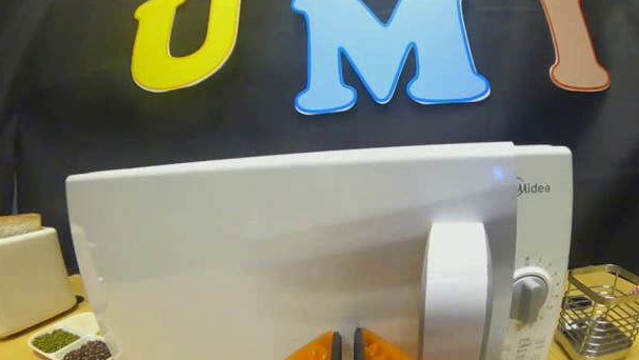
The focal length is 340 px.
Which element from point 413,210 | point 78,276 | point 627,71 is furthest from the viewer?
point 78,276

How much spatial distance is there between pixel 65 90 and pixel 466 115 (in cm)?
93.2

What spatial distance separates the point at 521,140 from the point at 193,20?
71.5 cm

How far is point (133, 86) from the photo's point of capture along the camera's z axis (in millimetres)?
662

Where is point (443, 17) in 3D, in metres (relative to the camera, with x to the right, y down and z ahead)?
(0.218, -0.346, 0.536)

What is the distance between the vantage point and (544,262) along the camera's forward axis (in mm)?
200

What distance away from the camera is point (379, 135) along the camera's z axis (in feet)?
1.861

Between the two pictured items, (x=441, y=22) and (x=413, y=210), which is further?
(x=441, y=22)

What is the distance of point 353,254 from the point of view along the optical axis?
5.73 inches

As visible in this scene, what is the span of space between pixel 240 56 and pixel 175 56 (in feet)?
0.520

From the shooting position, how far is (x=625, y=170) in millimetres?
462

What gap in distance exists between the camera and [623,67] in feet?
1.465

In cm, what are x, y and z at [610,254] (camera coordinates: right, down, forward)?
(57.4, 16.3, 48.9)

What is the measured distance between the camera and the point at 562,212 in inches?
7.79

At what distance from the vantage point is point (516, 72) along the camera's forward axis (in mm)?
510

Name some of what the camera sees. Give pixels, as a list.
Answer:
- small divided dish (72, 340)
- cream toaster (6, 280)
- upright door handle (455, 300)
- wire basket (600, 317)
- white microwave door (257, 267)

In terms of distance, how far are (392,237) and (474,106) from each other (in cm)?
48.2

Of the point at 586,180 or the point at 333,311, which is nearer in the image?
the point at 333,311
